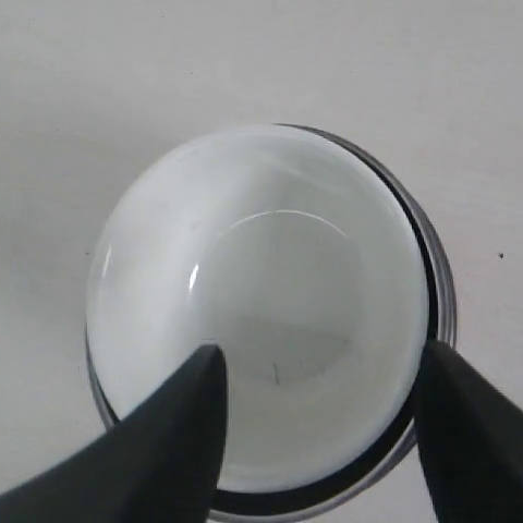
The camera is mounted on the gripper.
The separation between the fingertips and the steel bowls at x=447, y=294 measures 14 cm.
